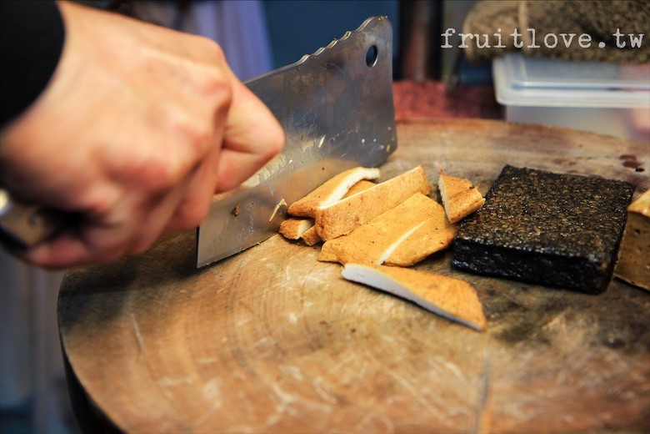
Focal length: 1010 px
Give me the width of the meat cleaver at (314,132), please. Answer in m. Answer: 0.09 metres
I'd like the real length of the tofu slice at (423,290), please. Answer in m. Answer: 0.08 metres
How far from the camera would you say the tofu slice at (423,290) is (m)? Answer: 0.54 metres
